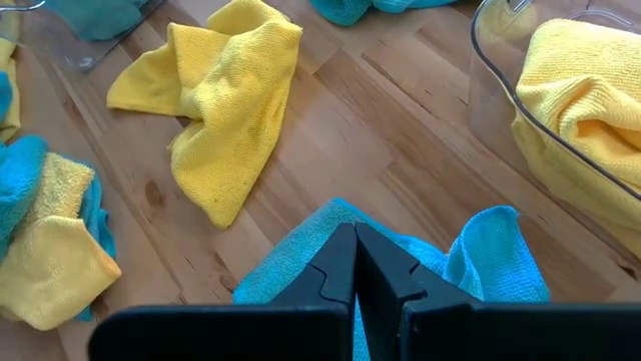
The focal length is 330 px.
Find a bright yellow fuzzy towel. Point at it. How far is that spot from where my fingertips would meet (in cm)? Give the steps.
Where the fingertips would meet: pixel (357, 236), depth ≈ 10.9 cm
Bright yellow fuzzy towel: pixel (214, 78), depth ≈ 28.9 cm
Ahead = object depth − fingertip depth = 28.9 − 10.9 = 18.0 cm
Right of the fingertips ≈ -11.0 cm
Down from the fingertips ≈ -11.0 cm
Straight-line distance = √(ahead² + right² + down²) = √(18.0² + (-11.0)² + (-11.0)²) = 23.8 cm
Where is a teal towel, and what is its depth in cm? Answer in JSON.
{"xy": [23, 154], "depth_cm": 30.6}
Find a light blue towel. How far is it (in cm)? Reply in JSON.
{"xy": [488, 266], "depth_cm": 18.0}
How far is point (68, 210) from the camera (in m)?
0.29
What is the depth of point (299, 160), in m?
0.30
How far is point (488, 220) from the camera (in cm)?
18.8
